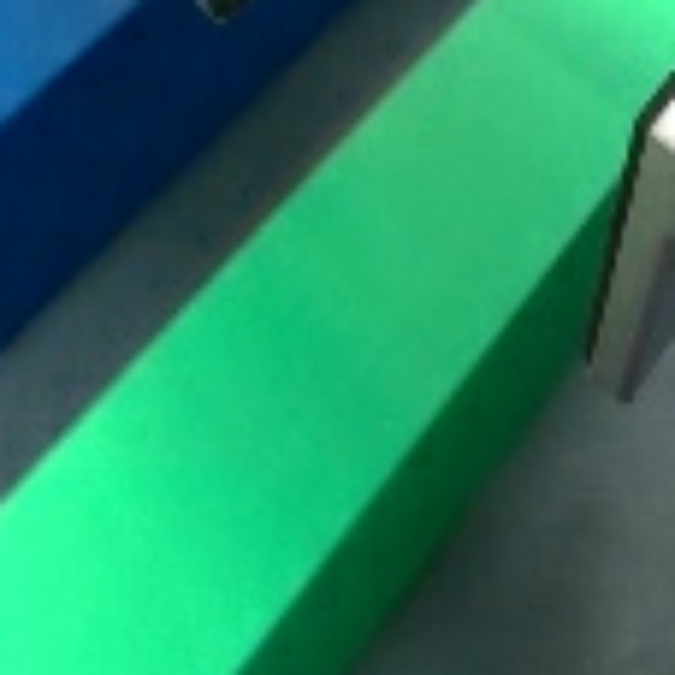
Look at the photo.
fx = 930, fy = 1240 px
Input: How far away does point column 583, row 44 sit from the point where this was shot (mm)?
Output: 161 mm
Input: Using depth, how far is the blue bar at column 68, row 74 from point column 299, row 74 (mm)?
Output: 62 mm
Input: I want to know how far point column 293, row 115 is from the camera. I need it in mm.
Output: 207 mm
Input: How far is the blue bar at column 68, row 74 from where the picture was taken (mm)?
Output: 166 mm
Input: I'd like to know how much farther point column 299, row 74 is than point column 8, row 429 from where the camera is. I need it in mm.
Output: 37 mm
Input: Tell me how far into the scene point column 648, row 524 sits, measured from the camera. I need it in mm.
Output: 161 mm
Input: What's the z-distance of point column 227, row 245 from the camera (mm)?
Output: 192 mm
